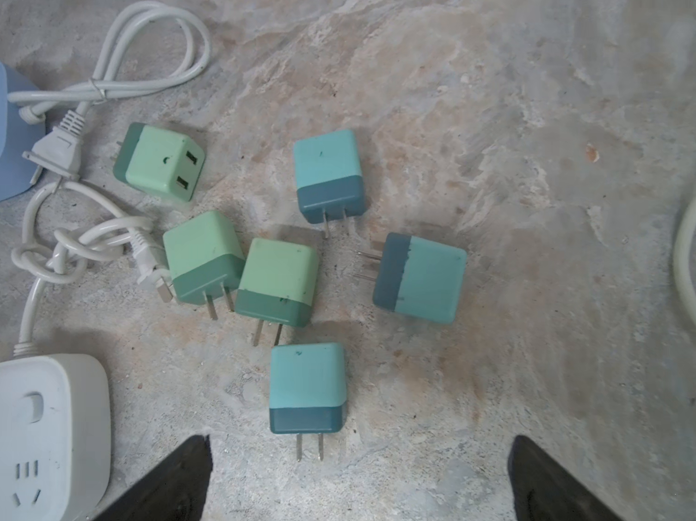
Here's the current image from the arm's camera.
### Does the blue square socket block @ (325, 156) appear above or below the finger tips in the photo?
Above

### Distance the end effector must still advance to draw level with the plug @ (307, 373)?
Approx. 7.1cm

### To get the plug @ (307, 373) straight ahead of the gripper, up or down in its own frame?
Down

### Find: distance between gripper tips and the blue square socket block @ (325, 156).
Approx. 15.5cm

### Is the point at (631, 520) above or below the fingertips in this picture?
Below

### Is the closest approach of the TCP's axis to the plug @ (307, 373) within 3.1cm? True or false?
False

